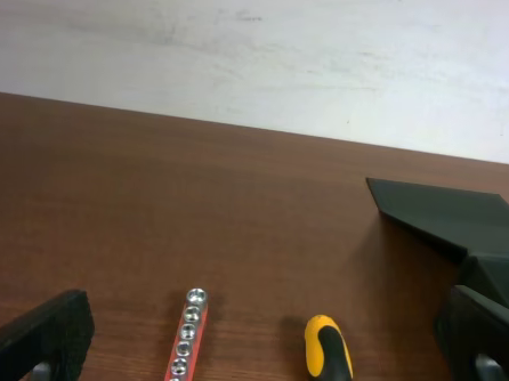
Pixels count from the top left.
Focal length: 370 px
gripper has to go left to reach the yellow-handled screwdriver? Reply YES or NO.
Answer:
NO
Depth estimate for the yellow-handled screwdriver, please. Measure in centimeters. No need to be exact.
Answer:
Approximately 24 centimeters
